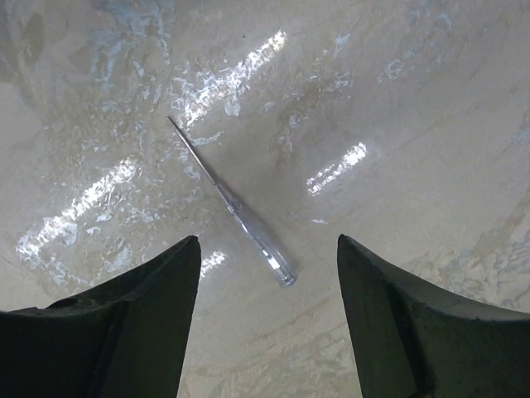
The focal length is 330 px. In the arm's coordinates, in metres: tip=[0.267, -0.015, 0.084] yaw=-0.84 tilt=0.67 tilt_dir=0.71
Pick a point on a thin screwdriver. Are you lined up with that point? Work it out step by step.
Thin screwdriver: at (247, 220)
Where the gripper would land, going straight down: (267, 207)
Error right in the image ≈ -0.014 m
Error up in the image ≈ -0.009 m
Image right, in the arm's axes = (cos(yaw), sin(yaw)) = (cos(-0.84), sin(-0.84)) = (0.667, -0.745)
Image up, in the arm's axes = (-sin(yaw), cos(yaw)) = (0.745, 0.667)
Move = error right × image right + error up × image up = -0.014 × (0.667, -0.745) + (-0.009) × (0.745, 0.667) = (-0.016, 0.004) m
Target = tip + move = (0.267, -0.015) + (-0.016, 0.004) = (0.251, -0.011) m
Distance to move = √((-0.016)² + 0.004²) = 0.016 m
Lined up (within 0.02 m)? 0.016 < 0.02, so yes
